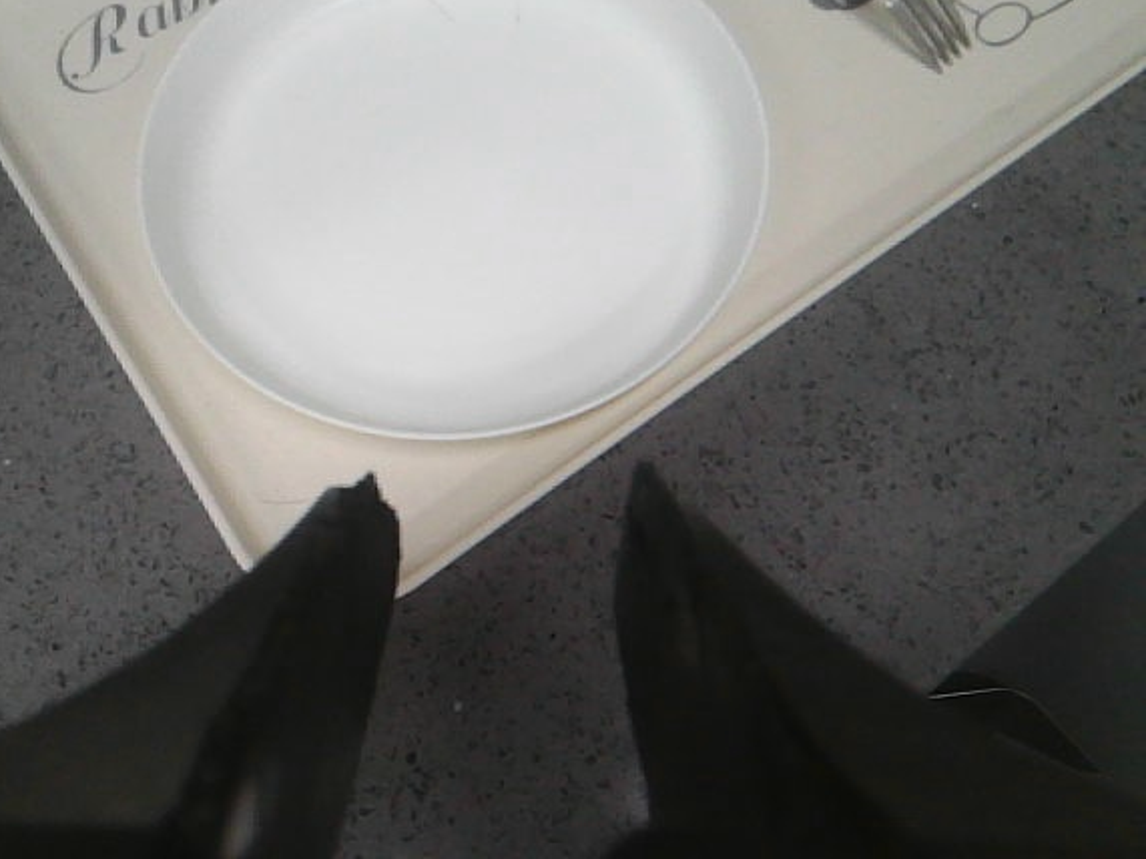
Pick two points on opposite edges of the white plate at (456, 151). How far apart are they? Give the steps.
Real size ≈ 18.4 cm
Edge pixels: (141, 172), (765, 172)
Size in pixels = 765 - 141 = 624 px
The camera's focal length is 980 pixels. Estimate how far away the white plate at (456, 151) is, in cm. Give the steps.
Depth = focal length * real size / size in pixels = 980 * 18.4 / 624 = 28.9 cm
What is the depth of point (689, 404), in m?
0.279
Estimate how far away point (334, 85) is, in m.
0.324
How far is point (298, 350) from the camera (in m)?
0.284
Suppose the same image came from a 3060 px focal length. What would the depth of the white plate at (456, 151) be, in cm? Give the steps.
Depth = focal length * real size / size in pixels = 3060 * 18.4 / 624 = 90.2 cm
